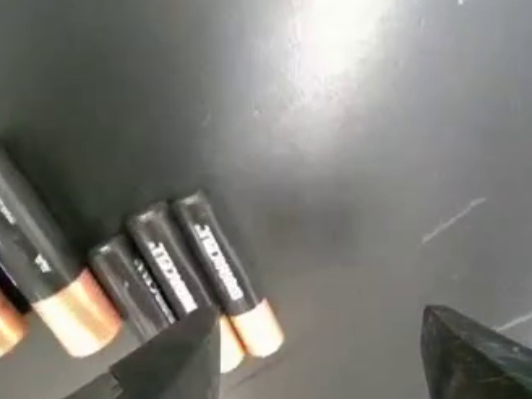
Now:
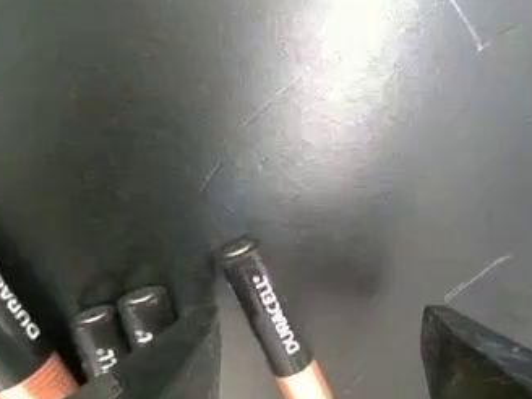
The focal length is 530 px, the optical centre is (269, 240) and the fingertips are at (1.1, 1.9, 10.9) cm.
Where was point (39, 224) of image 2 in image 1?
[62, 152]
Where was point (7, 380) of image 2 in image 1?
[41, 292]
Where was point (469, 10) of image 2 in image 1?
out of view
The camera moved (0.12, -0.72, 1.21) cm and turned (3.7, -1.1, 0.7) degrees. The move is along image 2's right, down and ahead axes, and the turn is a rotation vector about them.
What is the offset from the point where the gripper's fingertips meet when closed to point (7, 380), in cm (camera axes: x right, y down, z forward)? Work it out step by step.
Match in image 1: (41, 292)
Lens distortion: small
Without the rotation = (41, 292) rotated by (-3.7, 1.1, -0.7) degrees = (52, 329)
Shift in y = 329 − 380 = -51 px
Pixels from centre = 329 − 240 = 89 px
Depth = (focal length × move down − pixels from centre × move ahead) / shift = (530 × (-0.72) − 89 × 1.21) / (-51) = (-381.6 − 107.69) / (-51) = -489.29 / (-51) = 9.6 cm
Right of the camera = (x − centre x) × depth / focal length = (7 − 269) × 9.6 / 530 = -4.7 cm
Down from the camera = (y − centre y) × depth / focal length = (380 − 240) × 9.6 / 530 = 2.5 cm
From the fingertips = (right, down, depth) − fingertips = (-4.7, 2.5, 9.6) − (1.1, 1.9, 10.9) = (-5.8, 0.6, -1.3) cm
Between the fingers? no
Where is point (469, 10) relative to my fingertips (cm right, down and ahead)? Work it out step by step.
Match in image 1: out of view, so can't triangulate
Depth ≈ 11.2 cm
Right of the camera = (x − centre x) × depth / focal length = (469 − 269) × 11.2 / 530 = 4.2 cm
Down from the camera = (y − centre y) × depth / focal length = (10 − 240) × 11.2 / 530 = -4.9 cm
From the fingertips = (right, down, depth) − fingertips = (4.2, -4.9, 11.2) − (1.1, 1.9, 10.9) = (3.1, -6.8, 0.3) cm
Between the fingers? no
